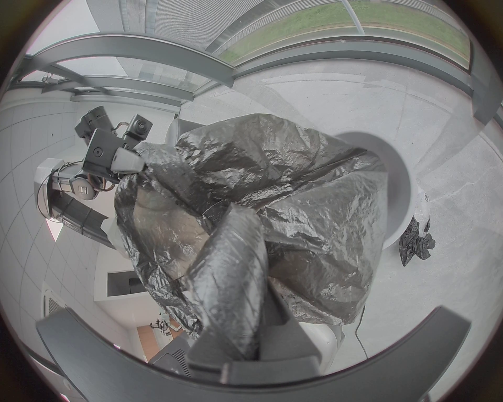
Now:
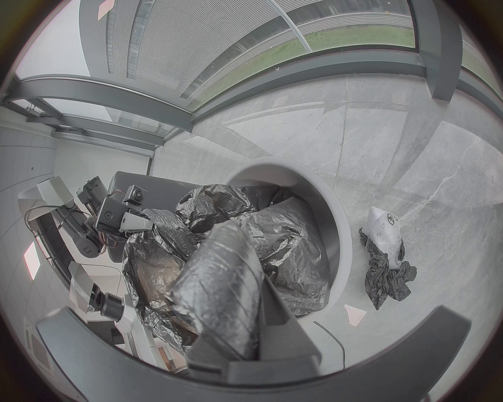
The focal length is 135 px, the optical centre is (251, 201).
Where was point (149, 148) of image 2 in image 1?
[175, 104]
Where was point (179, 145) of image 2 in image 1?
[214, 101]
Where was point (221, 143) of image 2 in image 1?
[273, 101]
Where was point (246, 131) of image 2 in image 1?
[305, 93]
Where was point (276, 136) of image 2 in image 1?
[338, 105]
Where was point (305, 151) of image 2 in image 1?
[366, 125]
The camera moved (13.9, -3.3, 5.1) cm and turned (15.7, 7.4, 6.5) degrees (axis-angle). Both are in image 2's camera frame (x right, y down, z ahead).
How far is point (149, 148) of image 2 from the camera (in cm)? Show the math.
Same point in image 1: (175, 104)
Lens distortion: too large to triangulate
Estimated depth ≈ 264.0 cm
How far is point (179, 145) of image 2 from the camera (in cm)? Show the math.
Same point in image 1: (214, 101)
Lens distortion: too large to triangulate
Estimated depth ≈ 127.9 cm
